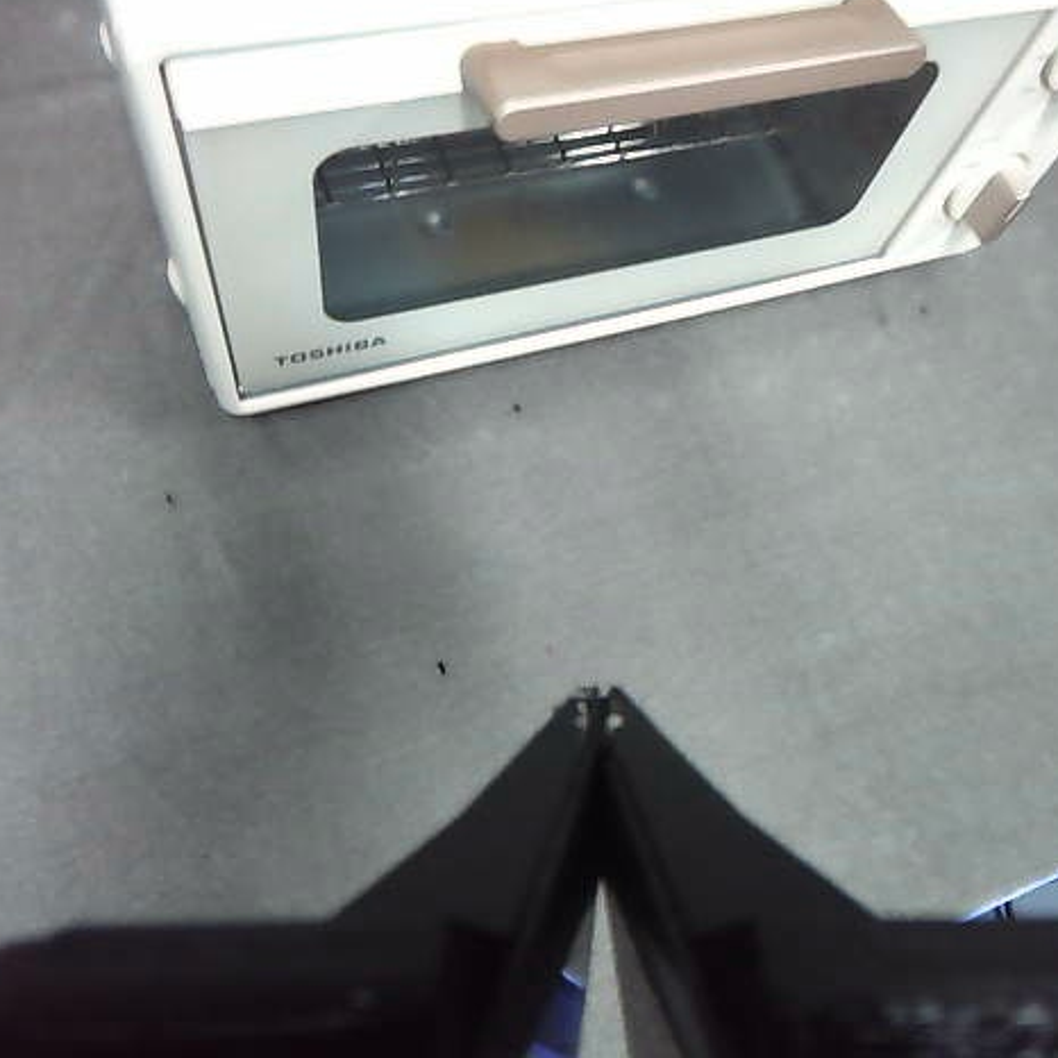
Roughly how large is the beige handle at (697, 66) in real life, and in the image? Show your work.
Physical size ≈ 12.8 cm
Opposite edges: (473, 95), (917, 39)
Size in the image = √((917 - 473)² + (95 - 39)²) = 448 px
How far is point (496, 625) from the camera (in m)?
0.403
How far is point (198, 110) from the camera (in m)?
0.255
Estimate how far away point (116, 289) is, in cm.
43.0
